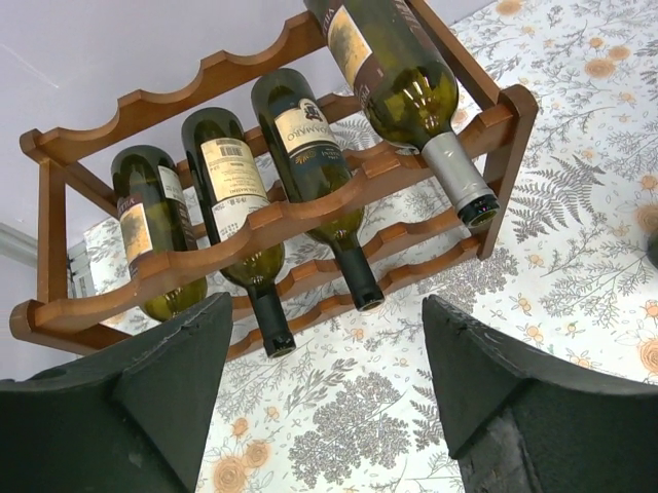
If you counted objects on each side of the photo's vertical midline, which side's count, left or right, would include the wine bottle at column 154, row 216?
Options: left | right
left
With the gripper at the image centre, which of its sides is more likely to bump the reddish-brown wine rack at column 53, row 320, left or right?
Options: right | left
left
